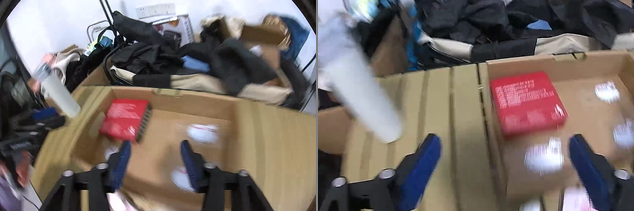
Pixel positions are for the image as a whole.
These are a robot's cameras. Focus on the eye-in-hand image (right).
Width across the red flat box near x=528, y=103, please. Give it in cm. Answer in JSON.
=> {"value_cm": 10.4}
Find which of the red flat box near x=528, y=103 and the white bottle near x=362, y=96 lies farther from the camera. Answer in JSON.
=> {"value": "red flat box"}
If I'm looking through this camera, how far away is the tan slatted table near x=451, y=166 in cm? Answer in JSON.
=> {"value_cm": 25.8}
